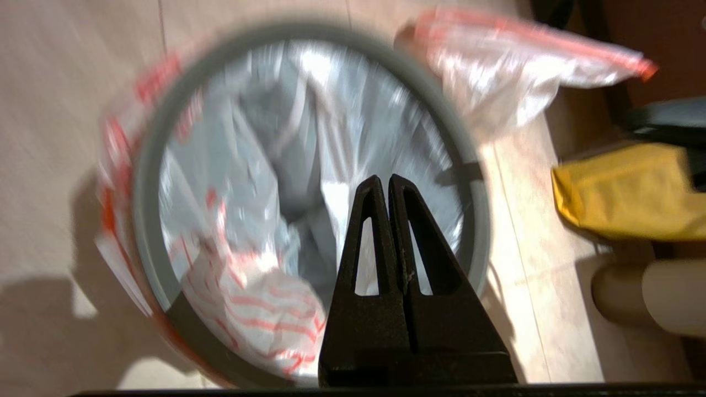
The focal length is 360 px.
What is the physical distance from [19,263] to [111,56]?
260 millimetres

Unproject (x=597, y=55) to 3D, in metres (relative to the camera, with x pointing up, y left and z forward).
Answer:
(0.213, -0.347, 0.496)

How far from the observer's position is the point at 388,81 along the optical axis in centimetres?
29.4

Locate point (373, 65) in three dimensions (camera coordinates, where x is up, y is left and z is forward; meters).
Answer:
(0.112, -0.018, 0.285)

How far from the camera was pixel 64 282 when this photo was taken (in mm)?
374

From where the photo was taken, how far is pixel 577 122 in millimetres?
907

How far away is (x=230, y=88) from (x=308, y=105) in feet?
0.203

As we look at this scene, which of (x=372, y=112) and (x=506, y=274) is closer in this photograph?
(x=372, y=112)

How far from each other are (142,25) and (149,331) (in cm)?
39.1

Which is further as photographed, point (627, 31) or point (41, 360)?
point (627, 31)

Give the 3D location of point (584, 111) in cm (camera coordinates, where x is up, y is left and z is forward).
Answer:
(25.1, -62.0, 93.6)

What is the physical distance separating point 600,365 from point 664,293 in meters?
0.218

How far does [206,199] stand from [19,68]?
33.4cm

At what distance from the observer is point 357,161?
12.99 inches

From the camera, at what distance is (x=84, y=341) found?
373mm

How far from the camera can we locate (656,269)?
0.709m

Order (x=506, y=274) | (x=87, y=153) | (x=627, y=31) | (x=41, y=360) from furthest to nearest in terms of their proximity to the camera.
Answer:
(x=627, y=31) > (x=506, y=274) > (x=87, y=153) > (x=41, y=360)

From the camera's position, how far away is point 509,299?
2.236 ft

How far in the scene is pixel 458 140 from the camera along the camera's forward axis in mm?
299

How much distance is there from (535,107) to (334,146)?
393 mm

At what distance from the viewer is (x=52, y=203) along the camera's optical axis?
0.382 meters

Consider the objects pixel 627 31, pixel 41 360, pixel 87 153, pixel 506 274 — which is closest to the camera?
pixel 41 360
